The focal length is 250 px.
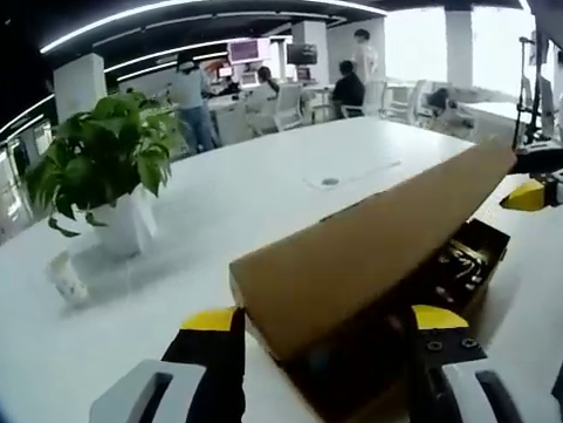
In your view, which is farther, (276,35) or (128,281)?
(276,35)

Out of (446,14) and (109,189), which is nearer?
(109,189)

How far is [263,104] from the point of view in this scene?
8.873ft

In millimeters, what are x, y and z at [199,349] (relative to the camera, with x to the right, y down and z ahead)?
(-31, 49, 76)

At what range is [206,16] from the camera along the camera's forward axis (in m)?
3.877

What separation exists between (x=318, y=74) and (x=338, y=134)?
18.720ft

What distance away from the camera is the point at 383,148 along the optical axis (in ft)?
2.533

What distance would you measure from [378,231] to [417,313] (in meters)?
0.048

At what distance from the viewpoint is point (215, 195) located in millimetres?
628

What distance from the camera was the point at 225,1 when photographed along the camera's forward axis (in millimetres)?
3482

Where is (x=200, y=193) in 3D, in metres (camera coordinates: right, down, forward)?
(-0.220, -0.045, 0.647)

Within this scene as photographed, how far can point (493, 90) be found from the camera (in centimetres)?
288.2

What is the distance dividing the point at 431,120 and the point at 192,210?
4.558 meters

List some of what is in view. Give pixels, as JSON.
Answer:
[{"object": "raised lid", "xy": [369, 252]}]

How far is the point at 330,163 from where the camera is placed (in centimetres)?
70.3

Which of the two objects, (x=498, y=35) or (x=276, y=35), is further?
(x=276, y=35)

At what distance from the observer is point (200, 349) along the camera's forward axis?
7.6cm

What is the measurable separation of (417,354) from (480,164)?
0.633 feet
